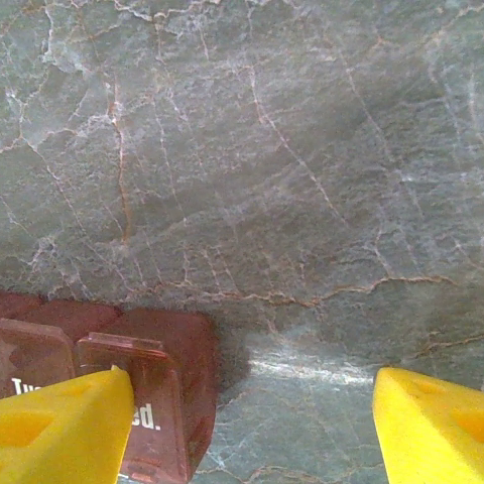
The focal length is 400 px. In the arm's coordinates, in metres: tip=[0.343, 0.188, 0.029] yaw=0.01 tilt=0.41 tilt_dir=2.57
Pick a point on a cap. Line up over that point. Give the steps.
Cap: pixel (30, 345)
Where the gripper would land: (268, 360)
Error right in the image ≈ -0.056 m
Error up in the image ≈ 0.007 m
Image right, in the arm's axes = (cos(yaw), sin(yaw)) = (cos(0.01), sin(0.01)) = (1.000, 0.010)
Image up, in the arm's axes = (-sin(yaw), cos(yaw)) = (-0.010, 1.000)
Move = error right × image right + error up × image up = -0.056 × (1.000, 0.010) + 0.007 × (-0.010, 1.000) = (-0.056, 0.006) m
New position = tip + move = (0.343, 0.188) + (-0.056, 0.006) = (0.287, 0.194) m
Length of the move = √((-0.056)² + 0.006²) = 0.056 m
Lined up already (within 0.02 m)? 0.056 ≥ 0.02, so no
